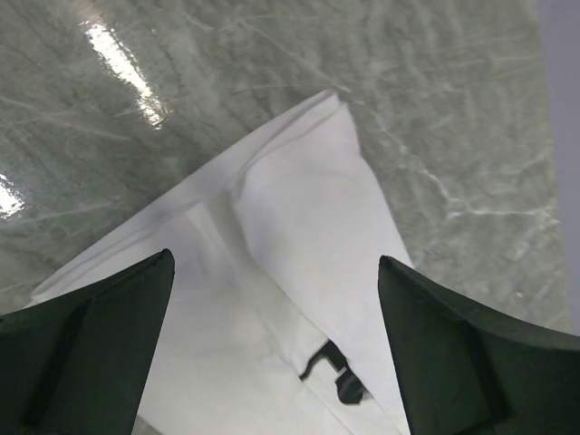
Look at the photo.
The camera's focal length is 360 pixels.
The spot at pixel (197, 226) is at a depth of nine inches.
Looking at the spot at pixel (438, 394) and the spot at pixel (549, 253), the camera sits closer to the spot at pixel (438, 394).
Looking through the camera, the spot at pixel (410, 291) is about four inches away.
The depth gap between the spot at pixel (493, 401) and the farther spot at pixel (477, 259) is thirteen inches.
